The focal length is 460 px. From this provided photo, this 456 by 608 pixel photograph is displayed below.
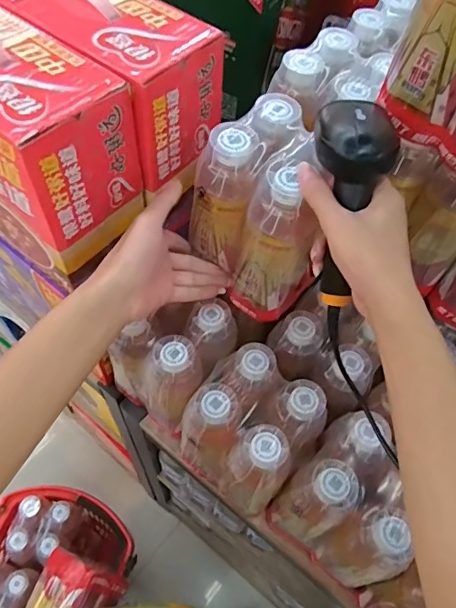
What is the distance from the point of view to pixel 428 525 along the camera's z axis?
0.945 ft

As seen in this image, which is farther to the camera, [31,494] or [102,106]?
[31,494]

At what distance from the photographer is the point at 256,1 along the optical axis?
777 millimetres

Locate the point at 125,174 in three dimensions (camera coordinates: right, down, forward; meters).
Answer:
(-0.096, -0.121, 0.432)

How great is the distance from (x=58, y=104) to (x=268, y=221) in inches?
7.70

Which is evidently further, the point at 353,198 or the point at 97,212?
the point at 97,212

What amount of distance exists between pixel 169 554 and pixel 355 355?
1.132 m

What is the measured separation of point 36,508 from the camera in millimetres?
1011

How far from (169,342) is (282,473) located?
179 mm

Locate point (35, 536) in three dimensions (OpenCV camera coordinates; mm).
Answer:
(-409, 493, 977)

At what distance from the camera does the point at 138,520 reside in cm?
148.9

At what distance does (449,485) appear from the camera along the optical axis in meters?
0.272

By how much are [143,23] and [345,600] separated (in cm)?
65.4

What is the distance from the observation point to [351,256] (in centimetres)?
34.0

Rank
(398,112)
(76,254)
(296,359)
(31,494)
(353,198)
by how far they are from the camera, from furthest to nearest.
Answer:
(31,494), (296,359), (76,254), (398,112), (353,198)

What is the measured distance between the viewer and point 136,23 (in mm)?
423

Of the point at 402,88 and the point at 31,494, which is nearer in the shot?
the point at 402,88

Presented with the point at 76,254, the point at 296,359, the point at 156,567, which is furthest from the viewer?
the point at 156,567

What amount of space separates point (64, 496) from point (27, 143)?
0.970 m

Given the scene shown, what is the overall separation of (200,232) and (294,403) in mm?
200

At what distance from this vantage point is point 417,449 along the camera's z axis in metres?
0.295

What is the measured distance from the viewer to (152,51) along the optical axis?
394 millimetres

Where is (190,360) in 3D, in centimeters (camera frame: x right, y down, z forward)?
(-4.0, 6.0, 49.1)
